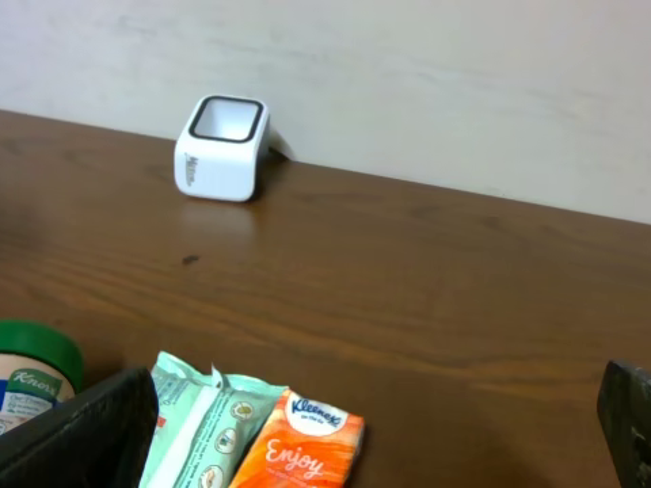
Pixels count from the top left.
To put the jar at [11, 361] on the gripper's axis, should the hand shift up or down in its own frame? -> Down
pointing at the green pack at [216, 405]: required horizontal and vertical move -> Left: 0.085 metres, down: 0.110 metres
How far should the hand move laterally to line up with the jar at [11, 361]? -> Left: 0.172 metres
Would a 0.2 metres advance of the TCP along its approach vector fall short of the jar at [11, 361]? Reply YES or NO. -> NO
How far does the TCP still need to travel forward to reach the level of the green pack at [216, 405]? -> Around 0.108 metres
